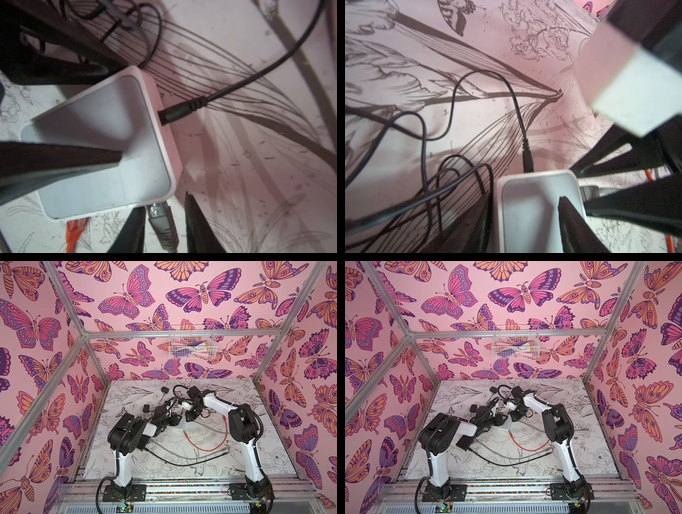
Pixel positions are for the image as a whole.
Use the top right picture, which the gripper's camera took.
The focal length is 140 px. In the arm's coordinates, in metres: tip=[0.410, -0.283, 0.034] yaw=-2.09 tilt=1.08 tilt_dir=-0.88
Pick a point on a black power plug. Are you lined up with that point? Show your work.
Black power plug: pixel (527, 160)
Spot straight below the gripper: (523, 205)
Gap right in the image ≈ 0.015 m
Gap up in the image ≈ 0.034 m
Image right, in the arm's axes = (cos(yaw), sin(yaw)) = (cos(-2.09), sin(-2.09)) = (-0.496, -0.868)
Image up, in the arm's axes = (-sin(yaw), cos(yaw)) = (0.868, -0.496)
Move = gap right × image right + gap up × image up = 0.015 × (-0.496, -0.868) + 0.034 × (0.868, -0.496) = (0.022, -0.030) m
New position = tip + move = (0.410, -0.283) + (0.022, -0.030) = (0.432, -0.313) m
Length of the move = √(0.022² + (-0.030)²) = 0.037 m
Lined up (within 0.02 m)? 0.037 ≥ 0.02, so no
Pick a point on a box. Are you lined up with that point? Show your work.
Box: pixel (522, 190)
Spot straight below the gripper: (523, 205)
Gap right in the image ≈ -0.002 m
Gap up in the image ≈ 0.008 m
Image right, in the arm's axes = (cos(yaw), sin(yaw)) = (cos(-2.09), sin(-2.09)) = (-0.496, -0.868)
Image up, in the arm's axes = (-sin(yaw), cos(yaw)) = (0.868, -0.496)
Move = gap right × image right + gap up × image up = -0.002 × (-0.496, -0.868) + 0.008 × (0.868, -0.496) = (0.008, -0.002) m
New position = tip + move = (0.410, -0.283) + (0.008, -0.002) = (0.418, -0.285) m
Length of the move = √(0.008² + (-0.002)²) = 0.008 m
Lined up (within 0.02 m)? 0.008 < 0.02, so yes
